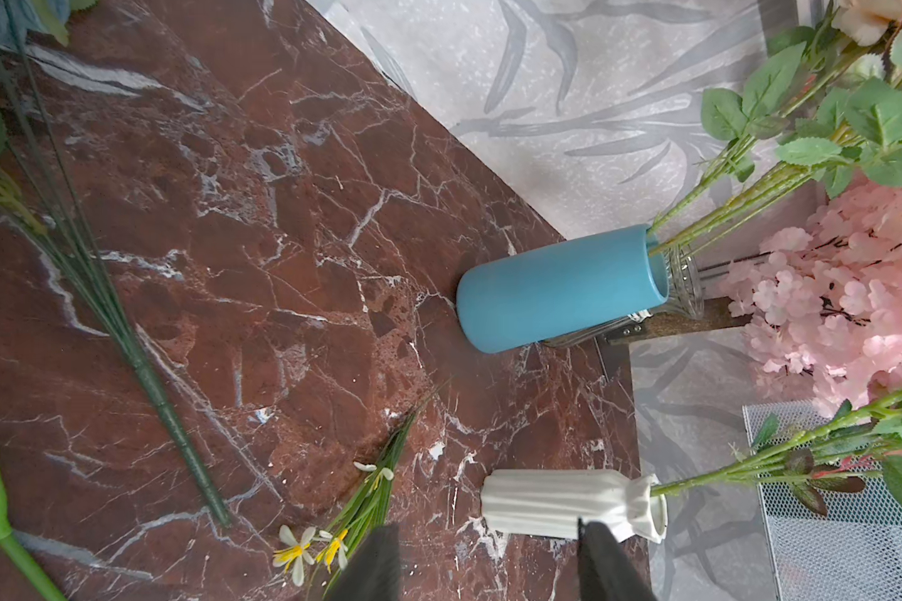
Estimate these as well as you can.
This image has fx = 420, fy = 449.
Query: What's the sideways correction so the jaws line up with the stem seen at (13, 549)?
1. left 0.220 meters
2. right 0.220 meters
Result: 1
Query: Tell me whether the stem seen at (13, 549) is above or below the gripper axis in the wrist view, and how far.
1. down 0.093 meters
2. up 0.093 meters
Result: 1
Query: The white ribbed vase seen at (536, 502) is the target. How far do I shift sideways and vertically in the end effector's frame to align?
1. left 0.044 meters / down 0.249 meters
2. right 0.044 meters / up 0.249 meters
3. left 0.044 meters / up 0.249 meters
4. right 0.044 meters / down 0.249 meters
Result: 4
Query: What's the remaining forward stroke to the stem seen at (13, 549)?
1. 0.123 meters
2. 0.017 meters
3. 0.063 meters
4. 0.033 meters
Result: 3
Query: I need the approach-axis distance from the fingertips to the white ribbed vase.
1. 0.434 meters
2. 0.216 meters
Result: 2
